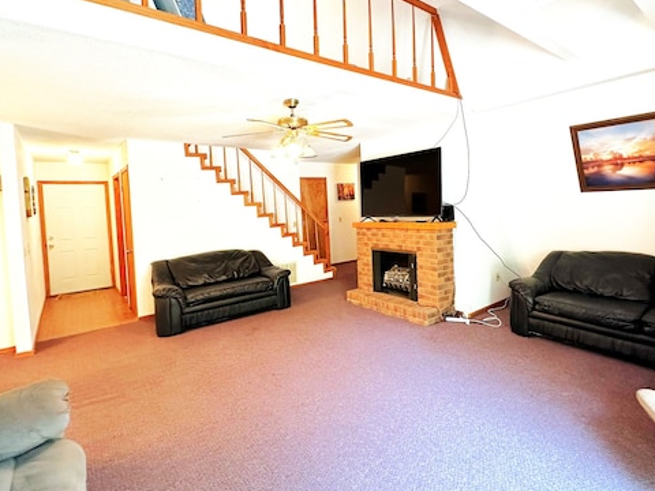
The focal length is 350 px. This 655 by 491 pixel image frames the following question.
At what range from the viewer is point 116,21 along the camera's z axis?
1919 millimetres

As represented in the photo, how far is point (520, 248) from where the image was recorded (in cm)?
424

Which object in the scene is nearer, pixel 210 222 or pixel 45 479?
pixel 45 479

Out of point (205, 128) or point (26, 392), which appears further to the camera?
point (205, 128)

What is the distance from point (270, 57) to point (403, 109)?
62.0 inches

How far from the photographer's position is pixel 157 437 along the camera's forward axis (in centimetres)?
234

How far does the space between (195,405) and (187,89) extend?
93.1 inches

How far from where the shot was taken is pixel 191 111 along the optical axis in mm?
3374

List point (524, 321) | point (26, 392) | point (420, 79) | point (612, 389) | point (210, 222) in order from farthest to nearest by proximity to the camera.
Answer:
point (210, 222)
point (420, 79)
point (524, 321)
point (612, 389)
point (26, 392)

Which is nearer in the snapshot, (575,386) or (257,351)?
(575,386)

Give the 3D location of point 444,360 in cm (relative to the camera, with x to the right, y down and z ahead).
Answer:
(103, 99, 304)

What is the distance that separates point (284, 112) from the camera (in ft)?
11.7

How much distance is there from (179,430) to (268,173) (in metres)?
4.15

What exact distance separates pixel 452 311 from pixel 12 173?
16.0 ft

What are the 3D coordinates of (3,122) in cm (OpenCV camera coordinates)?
(-315, -124, 362)

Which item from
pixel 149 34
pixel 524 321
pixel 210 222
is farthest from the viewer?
pixel 210 222

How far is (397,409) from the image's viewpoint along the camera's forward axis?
94.1 inches

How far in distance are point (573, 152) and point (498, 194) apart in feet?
3.16

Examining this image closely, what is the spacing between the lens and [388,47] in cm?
424

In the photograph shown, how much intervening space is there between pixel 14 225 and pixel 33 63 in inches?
88.4

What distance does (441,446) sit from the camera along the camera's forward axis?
2014 mm

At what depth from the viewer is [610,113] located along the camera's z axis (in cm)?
301

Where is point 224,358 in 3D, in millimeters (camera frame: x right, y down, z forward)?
(-930, 1021, 3432)
